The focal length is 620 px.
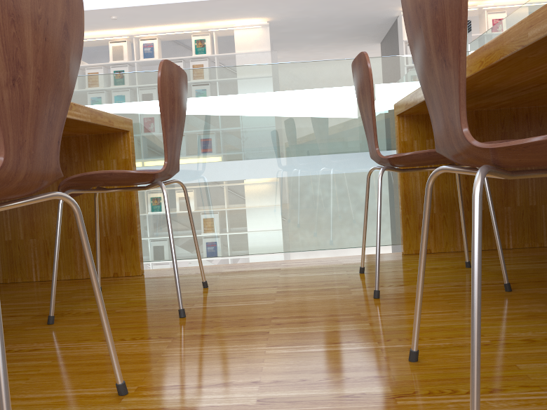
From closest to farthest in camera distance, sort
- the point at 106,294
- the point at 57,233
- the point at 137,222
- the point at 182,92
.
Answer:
the point at 57,233, the point at 182,92, the point at 106,294, the point at 137,222

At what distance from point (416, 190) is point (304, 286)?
0.76m

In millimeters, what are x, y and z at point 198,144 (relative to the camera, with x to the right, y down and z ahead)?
(-304, -243, 2499)

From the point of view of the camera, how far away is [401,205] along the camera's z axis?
2.49 meters

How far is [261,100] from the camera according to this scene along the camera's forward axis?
2.50 m

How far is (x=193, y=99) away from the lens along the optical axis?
2489mm

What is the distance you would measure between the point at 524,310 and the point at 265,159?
4.15 ft

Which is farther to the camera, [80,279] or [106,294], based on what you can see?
[80,279]

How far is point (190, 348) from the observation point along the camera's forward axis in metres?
1.35

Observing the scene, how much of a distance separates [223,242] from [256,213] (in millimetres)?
178

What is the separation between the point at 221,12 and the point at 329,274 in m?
6.11

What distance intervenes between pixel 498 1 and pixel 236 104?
265 inches

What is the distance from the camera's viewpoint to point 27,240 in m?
2.40

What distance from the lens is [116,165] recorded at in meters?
2.37

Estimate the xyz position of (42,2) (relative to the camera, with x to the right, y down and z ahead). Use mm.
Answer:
(-311, -273, 831)

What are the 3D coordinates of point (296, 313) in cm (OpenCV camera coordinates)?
(6, 28, 162)

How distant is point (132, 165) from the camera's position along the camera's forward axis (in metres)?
2.37

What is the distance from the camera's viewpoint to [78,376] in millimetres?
1208

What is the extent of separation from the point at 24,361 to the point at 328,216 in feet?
4.76

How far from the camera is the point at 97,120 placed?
6.49 feet

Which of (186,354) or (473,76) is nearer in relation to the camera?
(186,354)

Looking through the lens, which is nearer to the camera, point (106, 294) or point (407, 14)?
point (407, 14)

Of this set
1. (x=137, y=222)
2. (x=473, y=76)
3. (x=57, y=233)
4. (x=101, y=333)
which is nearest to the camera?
(x=473, y=76)
